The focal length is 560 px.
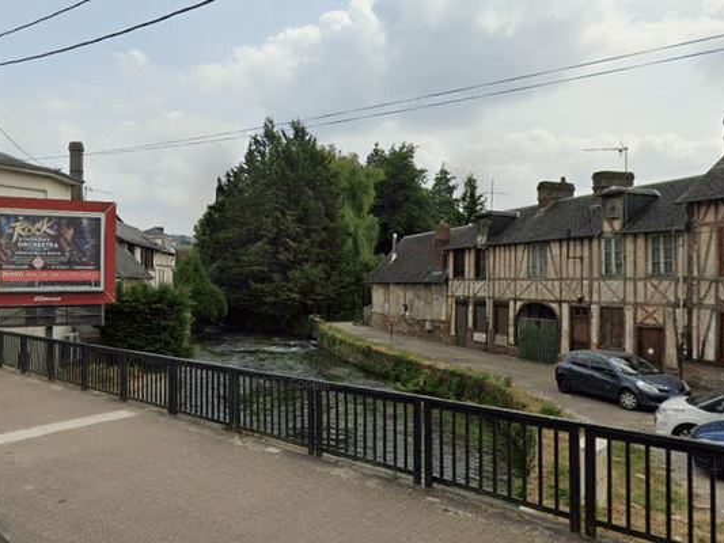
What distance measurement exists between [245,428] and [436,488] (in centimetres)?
319

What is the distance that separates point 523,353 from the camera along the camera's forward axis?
2459 cm

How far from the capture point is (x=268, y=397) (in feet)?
25.1

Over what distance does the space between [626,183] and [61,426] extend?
21645 millimetres

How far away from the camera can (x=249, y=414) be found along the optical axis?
785 cm

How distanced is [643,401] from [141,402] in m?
11.9

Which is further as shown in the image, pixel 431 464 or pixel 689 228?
pixel 689 228

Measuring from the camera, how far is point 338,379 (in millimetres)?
23477

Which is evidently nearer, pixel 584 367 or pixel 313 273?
pixel 584 367

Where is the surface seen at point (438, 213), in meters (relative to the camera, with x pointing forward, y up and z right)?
(67.27, 6.93, 9.13)

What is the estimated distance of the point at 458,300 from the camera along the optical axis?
29.6m

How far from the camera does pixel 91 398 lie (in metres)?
10.2

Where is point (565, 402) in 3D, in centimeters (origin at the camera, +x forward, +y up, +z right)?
(1548, -362, 562)

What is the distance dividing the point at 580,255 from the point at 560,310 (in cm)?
244

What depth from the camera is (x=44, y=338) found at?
11.9m

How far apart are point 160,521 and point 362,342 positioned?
23.1 metres

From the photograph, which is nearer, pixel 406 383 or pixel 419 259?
pixel 406 383

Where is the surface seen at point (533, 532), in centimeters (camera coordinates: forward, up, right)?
(467, -218, 142)

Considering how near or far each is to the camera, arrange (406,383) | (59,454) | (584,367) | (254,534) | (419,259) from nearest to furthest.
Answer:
(254,534) < (59,454) < (584,367) < (406,383) < (419,259)

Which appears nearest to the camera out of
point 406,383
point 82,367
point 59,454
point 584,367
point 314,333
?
point 59,454

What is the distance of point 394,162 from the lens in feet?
206

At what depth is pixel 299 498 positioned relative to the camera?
5.50 m

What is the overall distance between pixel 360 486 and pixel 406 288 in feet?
95.1
